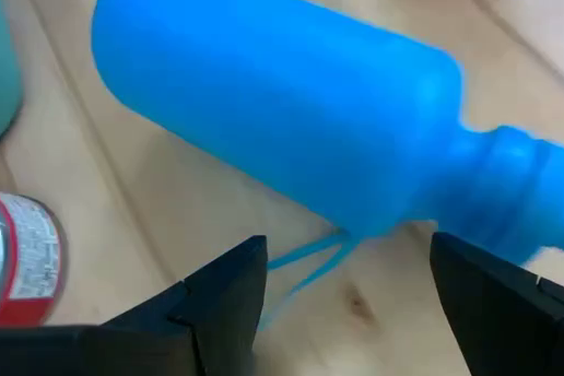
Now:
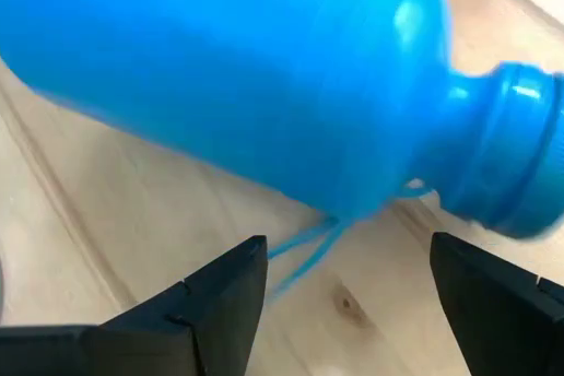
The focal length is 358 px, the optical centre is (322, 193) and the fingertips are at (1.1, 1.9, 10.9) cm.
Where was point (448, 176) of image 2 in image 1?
[449, 209]
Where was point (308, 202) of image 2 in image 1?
[326, 216]
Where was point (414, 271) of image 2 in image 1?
[419, 280]
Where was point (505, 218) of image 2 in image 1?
[493, 247]
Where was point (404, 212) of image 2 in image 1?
[412, 232]
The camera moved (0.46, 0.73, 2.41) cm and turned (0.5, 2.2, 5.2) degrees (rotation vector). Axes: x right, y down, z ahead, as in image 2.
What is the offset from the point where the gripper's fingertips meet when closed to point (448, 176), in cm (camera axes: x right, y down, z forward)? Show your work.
In image 1: (449, 209)
Lens distortion: small
Without the rotation = (449, 209) rotated by (-0.5, -2.2, -5.2) degrees = (435, 201)
Disparity in y = 201 - 176 = 25 px
Pixels from centre = 201 - 193 = 8 px
Depth = (focal length * move down - pixels from centre * move ahead) / disparity = (358 * 0.73 - 8 * 2.41) / 25 = (261.34 - 19.28) / 25 = 242.06 / 25 = 9.7 cm
Right of the camera = (x - centre x) * depth / focal length = (448 - 322) * 9.7 / 358 = 3.4 cm
Down from the camera = (y - centre y) * depth / focal length = (176 - 193) * 9.7 / 358 = -0.5 cm
Offset = (right, down, depth) - fingertips = (3.4, -0.5, 9.7) - (1.1, 1.9, 10.9) = (2.3, -2.4, -1.2) cm
Between the fingers? no
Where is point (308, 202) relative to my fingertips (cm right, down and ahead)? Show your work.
In image 1: (326, 216)
Lens distortion: small
Without the rotation = (326, 216) rotated by (-0.5, -2.2, -5.2) degrees = (314, 219)
Disparity in y = 219 - 202 = 17 px
Pixels from centre = 219 - 193 = 26 px
Depth = (focal length * move down - pixels from centre * move ahead) / disparity = (358 * 0.73 - 26 * 2.41) / 17 = (261.34 - 62.66) / 17 = 198.68 / 17 = 11.7 cm
Right of the camera = (x - centre x) * depth / focal length = (308 - 322) * 11.7 / 358 = -0.5 cm
Down from the camera = (y - centre y) * depth / focal length = (202 - 193) * 11.7 / 358 = 0.3 cm
Offset = (right, down, depth) - fingertips = (-0.5, 0.3, 11.7) - (1.1, 1.9, 10.9) = (-1.6, -1.6, 0.8) cm
Between the fingers? maybe
